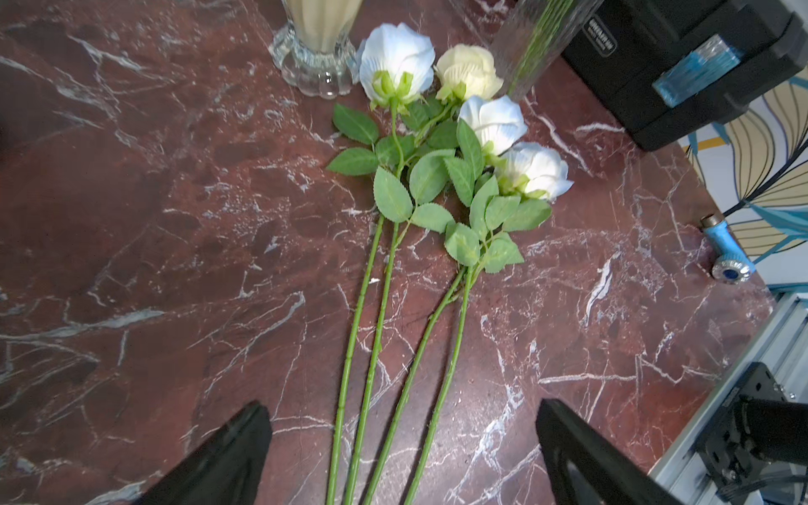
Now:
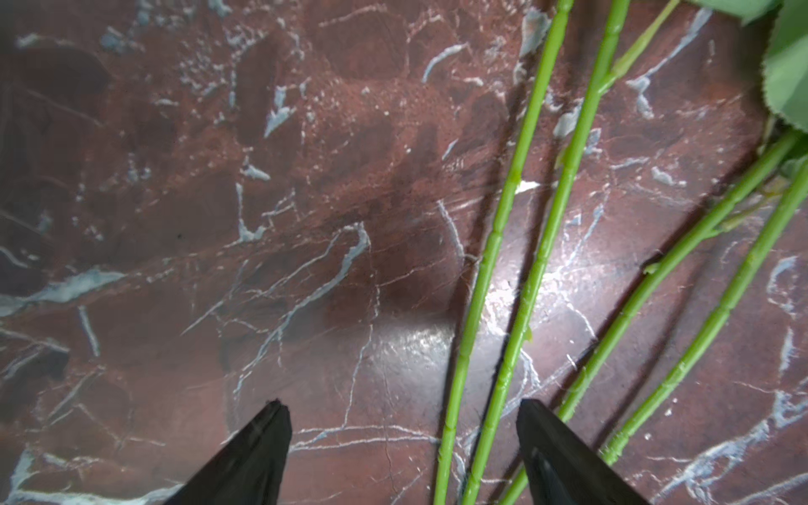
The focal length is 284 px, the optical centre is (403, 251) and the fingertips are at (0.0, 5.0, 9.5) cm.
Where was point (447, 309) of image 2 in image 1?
[341, 336]
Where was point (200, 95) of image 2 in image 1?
[239, 236]
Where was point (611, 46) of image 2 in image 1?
[396, 235]
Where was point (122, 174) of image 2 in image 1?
[188, 263]
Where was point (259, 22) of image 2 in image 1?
[271, 215]
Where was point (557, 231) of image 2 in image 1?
[388, 299]
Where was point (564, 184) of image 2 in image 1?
[387, 280]
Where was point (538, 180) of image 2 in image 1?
[379, 278]
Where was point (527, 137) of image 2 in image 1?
[371, 261]
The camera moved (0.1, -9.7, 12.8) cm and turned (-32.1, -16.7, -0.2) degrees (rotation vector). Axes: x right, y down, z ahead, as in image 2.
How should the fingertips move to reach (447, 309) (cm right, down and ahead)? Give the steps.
Match in image 1: (341, 336)
Lens distortion: small
Corrected for the turn = (341, 336) rotated by (32.1, 16.7, 0.2) degrees = (427, 171)
Shift in y = 171 - 309 = -138 px
Pixels from centre = 171 - 251 = -80 px
Depth = (focal length * move down - pixels from centre * move ahead) / shift = (284 * (-9.7) - (-80) * 12.8) / (-138) = (-2754.8 - (-1024)) / (-138) = -1730.8 / (-138) = 12.5 cm
Right of the camera: about 1.9 cm
Down from the camera: about 2.4 cm
From the fingertips = (right, down, depth) - fingertips = (1.9, 2.4, 12.5) - (0.0, 5.0, 9.5) = (1.9, -2.6, 3.0) cm
Between the fingers? no
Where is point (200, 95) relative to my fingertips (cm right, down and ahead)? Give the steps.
Match in image 1: (239, 236)
Lens distortion: small
Corrected for the turn = (239, 236) rotated by (32.1, 16.7, 0.2) degrees = (317, 64)
Shift in x = 317 - 200 = 117 px
Pixels from centre = 317 - 403 = -86 px
Depth = (focal length * move right - pixels from centre * move ahead) / shift = (284 * 0.1 - (-86) * 12.8) / 117 = (28.4 - (-1100.8)) / 117 = 1129.2 / 117 = 9.7 cm
Right of the camera: about -7.0 cm
Down from the camera: about -5.0 cm
From the fingertips = (right, down, depth) - fingertips = (-7.0, -5.0, 9.7) - (0.0, 5.0, 9.5) = (-7.0, -10.0, 0.2) cm
Between the fingers? no
